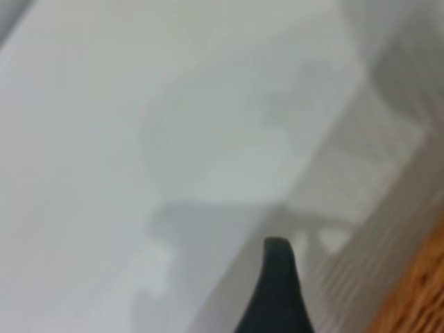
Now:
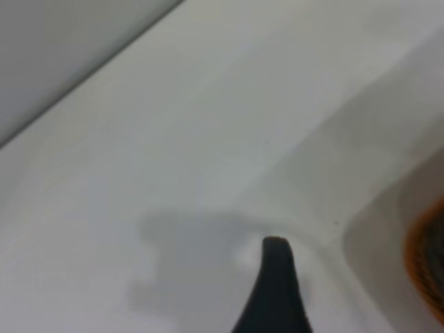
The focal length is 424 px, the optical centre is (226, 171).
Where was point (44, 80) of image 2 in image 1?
out of view
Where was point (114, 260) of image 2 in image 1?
out of view
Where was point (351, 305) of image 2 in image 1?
out of view
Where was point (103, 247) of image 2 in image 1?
out of view
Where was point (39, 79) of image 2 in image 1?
out of view
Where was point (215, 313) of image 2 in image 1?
out of view
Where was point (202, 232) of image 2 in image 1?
out of view
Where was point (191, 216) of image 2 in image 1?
out of view
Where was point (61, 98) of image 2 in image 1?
out of view
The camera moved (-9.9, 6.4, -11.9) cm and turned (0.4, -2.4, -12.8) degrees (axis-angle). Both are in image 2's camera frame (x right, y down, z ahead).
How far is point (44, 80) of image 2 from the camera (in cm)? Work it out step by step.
Match in image 1: out of view, so can't triangulate
Estimated depth ≈ 44.3 cm
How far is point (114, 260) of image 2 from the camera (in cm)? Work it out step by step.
Match in image 1: out of view, so can't triangulate
Estimated depth ≈ 41.1 cm
